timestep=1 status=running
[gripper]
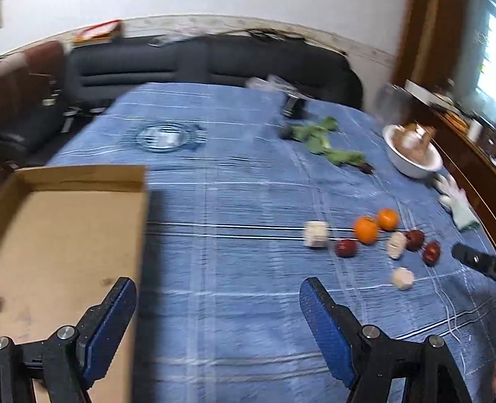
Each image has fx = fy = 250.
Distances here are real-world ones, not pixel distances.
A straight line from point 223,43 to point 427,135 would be 45.8 inches long.
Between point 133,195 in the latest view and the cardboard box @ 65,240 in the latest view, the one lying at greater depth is point 133,195 in the latest view.
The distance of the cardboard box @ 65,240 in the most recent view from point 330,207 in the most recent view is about 13.3 inches.
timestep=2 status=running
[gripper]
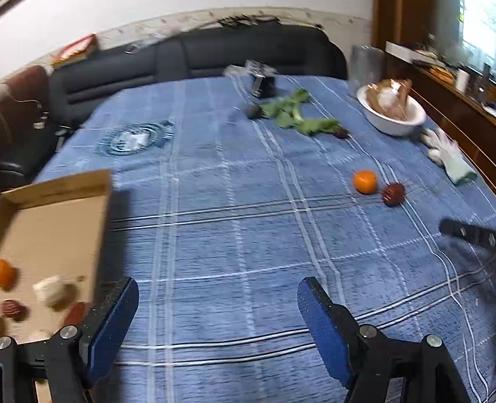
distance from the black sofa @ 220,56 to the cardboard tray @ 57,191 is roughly 46.5 inches
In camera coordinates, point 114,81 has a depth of 46.3 inches.
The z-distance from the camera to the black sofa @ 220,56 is 46.2 inches.
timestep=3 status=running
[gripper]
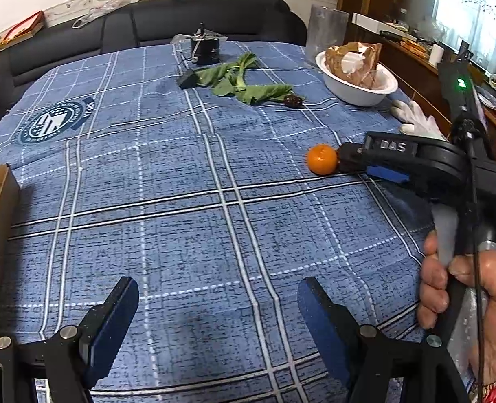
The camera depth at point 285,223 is 8.2 inches.
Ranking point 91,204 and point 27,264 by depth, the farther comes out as point 91,204.
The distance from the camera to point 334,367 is 2.8 inches.
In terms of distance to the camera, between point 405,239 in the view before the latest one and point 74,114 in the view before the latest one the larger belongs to point 74,114 in the view before the latest one.
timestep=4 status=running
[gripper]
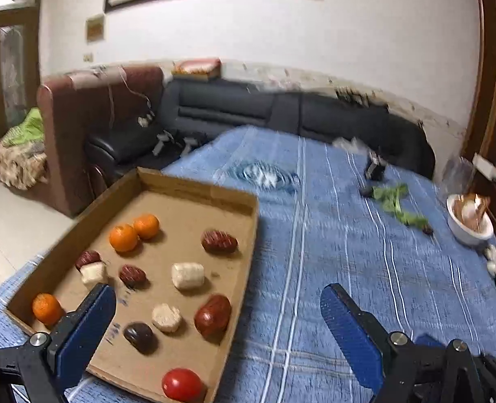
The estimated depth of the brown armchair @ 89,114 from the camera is 48.4 inches.
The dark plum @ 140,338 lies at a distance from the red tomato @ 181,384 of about 2.3 inches.
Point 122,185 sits 13.6 inches from the camera.
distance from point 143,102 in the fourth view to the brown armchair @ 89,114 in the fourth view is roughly 17.9 inches
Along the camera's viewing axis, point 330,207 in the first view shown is 13.4 inches out.
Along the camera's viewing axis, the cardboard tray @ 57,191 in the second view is 10.9 inches out.
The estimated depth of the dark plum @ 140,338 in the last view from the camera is 6.9 inches.
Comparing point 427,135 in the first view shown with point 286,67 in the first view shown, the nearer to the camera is point 427,135 in the first view shown.
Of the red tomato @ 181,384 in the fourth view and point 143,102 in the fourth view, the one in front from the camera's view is the red tomato @ 181,384 in the fourth view.
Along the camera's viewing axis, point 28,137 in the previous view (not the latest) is 10.4 inches out.
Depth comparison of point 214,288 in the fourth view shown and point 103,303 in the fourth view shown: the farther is point 214,288 in the fourth view shown.
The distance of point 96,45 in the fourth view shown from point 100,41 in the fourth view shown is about 3.3 inches.
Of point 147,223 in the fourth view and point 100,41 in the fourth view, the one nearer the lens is point 147,223 in the fourth view.
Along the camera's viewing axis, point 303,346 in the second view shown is 6.9 inches out.
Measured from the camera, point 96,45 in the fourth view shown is 70.6 inches away.
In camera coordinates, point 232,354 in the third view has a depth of 5.4 inches.
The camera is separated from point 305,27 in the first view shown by 49.2 inches.
